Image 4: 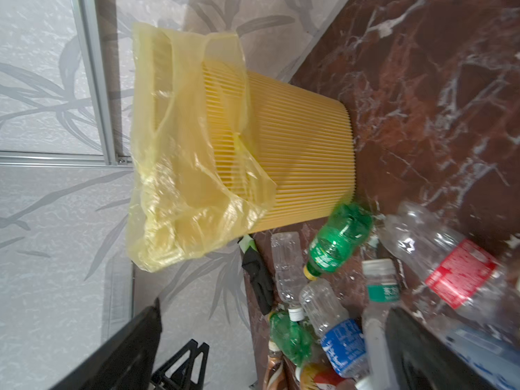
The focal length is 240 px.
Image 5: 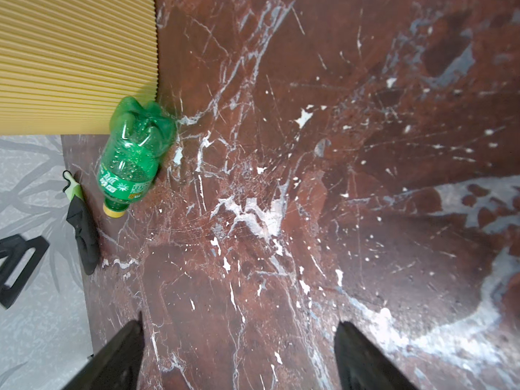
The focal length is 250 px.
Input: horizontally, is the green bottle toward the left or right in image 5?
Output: Left.
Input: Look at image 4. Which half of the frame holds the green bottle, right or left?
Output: Right.
